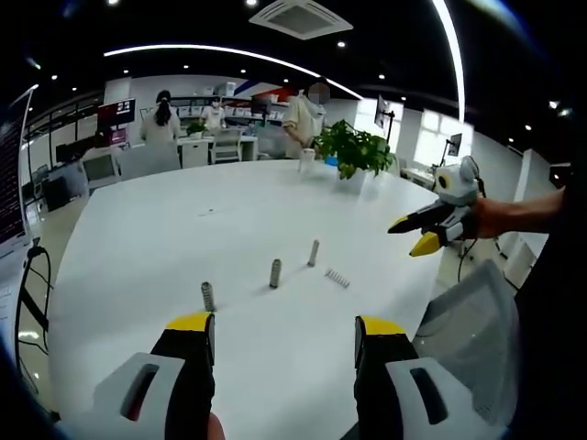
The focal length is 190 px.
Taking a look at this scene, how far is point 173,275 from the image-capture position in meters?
0.31

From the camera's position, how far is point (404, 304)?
310 mm

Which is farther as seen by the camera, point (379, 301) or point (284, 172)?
point (284, 172)

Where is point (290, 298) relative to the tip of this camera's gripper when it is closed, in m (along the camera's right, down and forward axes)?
(-0.001, 0.059, 0.195)

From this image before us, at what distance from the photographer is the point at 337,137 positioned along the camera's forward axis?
0.78 m

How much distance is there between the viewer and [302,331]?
25.6cm

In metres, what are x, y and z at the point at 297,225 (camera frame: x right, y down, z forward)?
(0.025, -0.010, 0.537)

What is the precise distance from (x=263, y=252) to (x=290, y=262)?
62 millimetres

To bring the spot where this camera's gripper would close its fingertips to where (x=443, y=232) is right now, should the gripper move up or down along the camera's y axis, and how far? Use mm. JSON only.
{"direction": "up", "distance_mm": 53}

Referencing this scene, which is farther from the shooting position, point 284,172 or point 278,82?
point 278,82

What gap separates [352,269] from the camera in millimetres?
397

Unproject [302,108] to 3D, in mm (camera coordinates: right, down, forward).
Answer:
(119, -1041, 1449)

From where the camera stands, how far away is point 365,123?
17.005ft

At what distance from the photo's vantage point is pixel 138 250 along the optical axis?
342 mm

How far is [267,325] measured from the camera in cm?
25.8

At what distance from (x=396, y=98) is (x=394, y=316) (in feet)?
21.55

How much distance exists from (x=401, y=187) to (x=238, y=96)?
17.911ft

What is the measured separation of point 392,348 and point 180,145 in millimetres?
3068

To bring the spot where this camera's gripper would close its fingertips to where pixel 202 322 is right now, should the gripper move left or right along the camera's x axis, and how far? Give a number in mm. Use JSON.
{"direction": "left", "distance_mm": 47}

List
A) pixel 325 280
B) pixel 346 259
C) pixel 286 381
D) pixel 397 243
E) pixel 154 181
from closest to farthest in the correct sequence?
pixel 286 381 → pixel 325 280 → pixel 346 259 → pixel 397 243 → pixel 154 181

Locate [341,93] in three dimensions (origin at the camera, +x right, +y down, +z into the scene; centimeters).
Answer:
(178.9, -456.7, 519.0)

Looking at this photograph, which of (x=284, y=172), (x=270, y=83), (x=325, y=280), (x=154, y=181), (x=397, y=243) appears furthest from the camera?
(x=270, y=83)

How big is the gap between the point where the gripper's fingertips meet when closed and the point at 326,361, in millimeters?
163

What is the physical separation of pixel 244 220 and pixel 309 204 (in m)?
0.26

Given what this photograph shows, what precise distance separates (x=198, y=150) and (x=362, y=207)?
2.69 meters

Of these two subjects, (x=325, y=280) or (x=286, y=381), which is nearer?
(x=286, y=381)

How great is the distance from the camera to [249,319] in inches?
10.34
